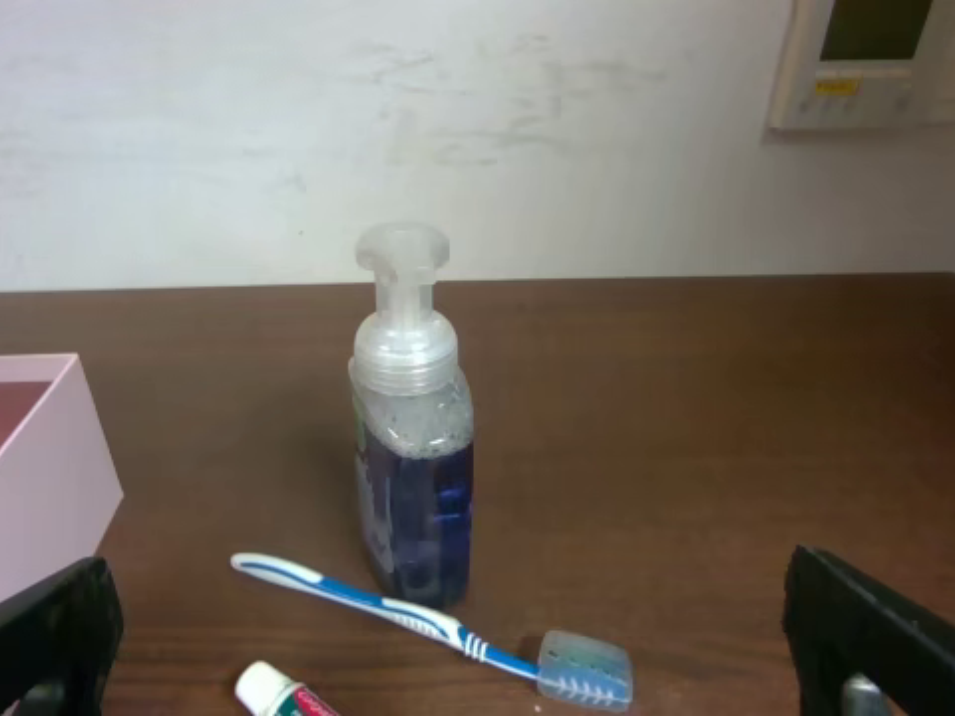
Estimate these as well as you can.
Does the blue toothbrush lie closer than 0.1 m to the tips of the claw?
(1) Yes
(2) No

(2)

